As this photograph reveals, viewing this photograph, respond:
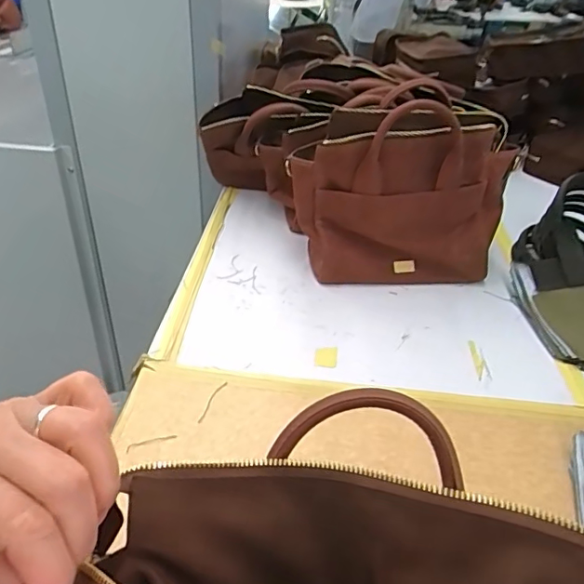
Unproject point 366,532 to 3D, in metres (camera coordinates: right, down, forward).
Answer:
(0.038, 0.121, 0.264)

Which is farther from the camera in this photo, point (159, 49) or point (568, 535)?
point (159, 49)

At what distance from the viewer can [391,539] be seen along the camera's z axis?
0.261 metres

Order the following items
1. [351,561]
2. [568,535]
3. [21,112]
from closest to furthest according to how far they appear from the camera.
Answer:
1. [568,535]
2. [351,561]
3. [21,112]

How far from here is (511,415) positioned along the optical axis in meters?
0.532

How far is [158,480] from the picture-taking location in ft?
0.861

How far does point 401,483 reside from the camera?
0.852 ft

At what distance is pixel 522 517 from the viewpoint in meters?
0.235

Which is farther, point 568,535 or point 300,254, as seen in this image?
point 300,254

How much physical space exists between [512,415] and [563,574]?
0.328 meters

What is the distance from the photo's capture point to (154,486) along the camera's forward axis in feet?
0.854

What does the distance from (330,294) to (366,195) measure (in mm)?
134

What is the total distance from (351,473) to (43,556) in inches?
5.68

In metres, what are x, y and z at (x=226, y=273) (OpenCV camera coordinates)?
(-0.086, -0.024, 0.689)

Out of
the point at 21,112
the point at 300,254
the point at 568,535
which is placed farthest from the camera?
the point at 21,112

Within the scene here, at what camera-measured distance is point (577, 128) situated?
105.0 centimetres

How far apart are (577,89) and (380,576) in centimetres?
106.9

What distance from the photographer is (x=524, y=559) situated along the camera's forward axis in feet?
0.763

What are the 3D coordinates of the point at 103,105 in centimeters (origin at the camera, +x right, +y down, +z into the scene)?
(-31.6, -31.3, 87.9)

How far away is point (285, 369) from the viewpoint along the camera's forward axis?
55.8 centimetres

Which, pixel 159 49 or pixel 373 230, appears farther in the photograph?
pixel 159 49

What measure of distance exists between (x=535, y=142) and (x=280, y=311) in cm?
66.0

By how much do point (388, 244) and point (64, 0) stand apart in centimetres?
62.0
